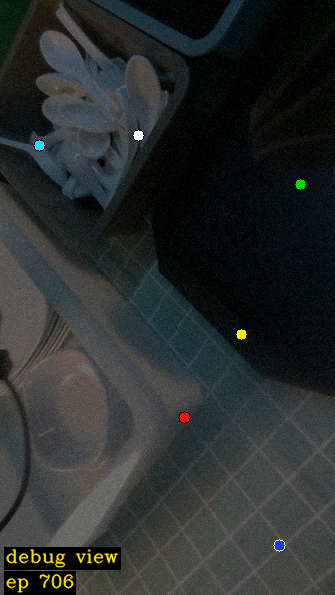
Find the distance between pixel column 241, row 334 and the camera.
Looks like 0.427m.
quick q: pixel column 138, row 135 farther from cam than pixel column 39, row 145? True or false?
false
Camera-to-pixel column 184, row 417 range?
It's 0.454m away.
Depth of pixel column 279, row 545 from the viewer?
It's 0.423m away.
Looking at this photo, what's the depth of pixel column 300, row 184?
Somewhere near 0.428m.
